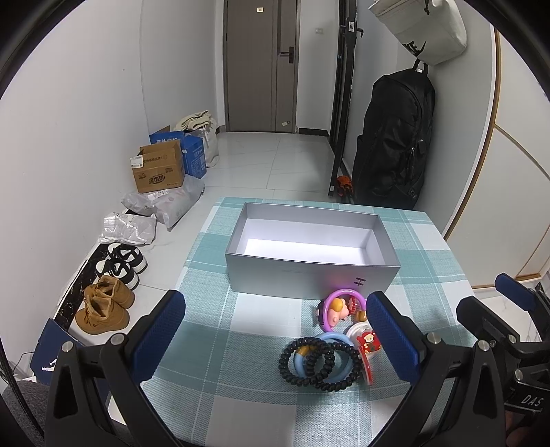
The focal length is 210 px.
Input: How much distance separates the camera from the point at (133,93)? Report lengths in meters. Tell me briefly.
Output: The depth of the point at (133,93) is 0.777 meters.
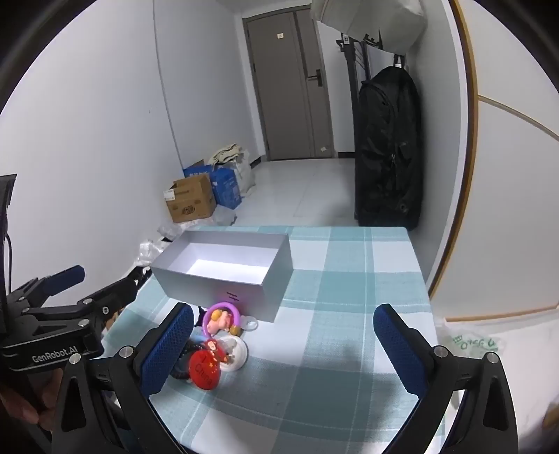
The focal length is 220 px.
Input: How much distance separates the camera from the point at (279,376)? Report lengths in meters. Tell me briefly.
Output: The depth of the point at (279,376) is 0.181 meters.
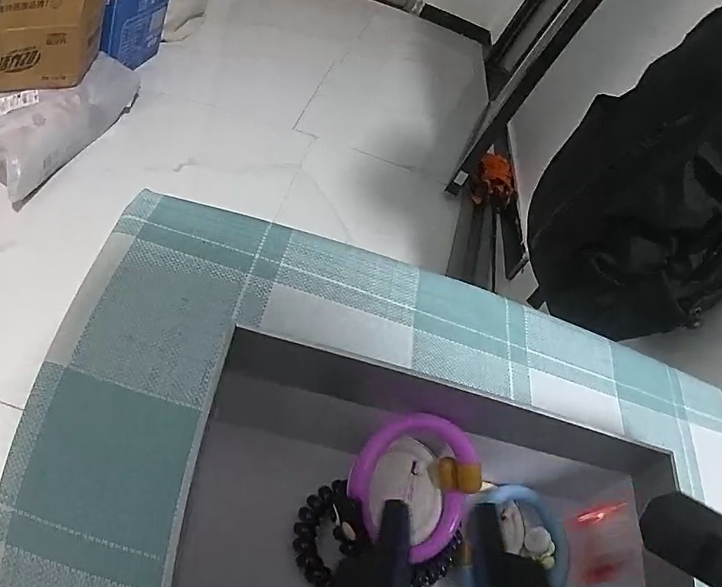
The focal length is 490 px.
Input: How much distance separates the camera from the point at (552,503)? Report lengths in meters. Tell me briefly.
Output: The depth of the point at (552,503) is 0.199 meters.
